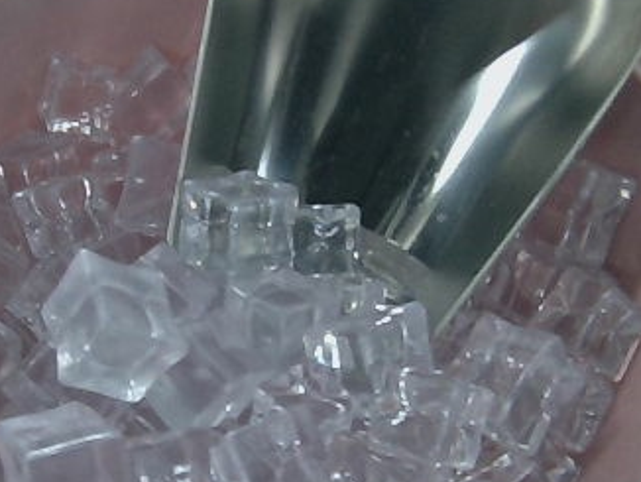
What's the minimum gripper opening that fits around the ice located at 236,219? A rough figure will do.
Answer: That'd be about 3 centimeters.
What's the camera's distance to the steel scoop? A rough figure will do.
Answer: It's 23 centimeters away.
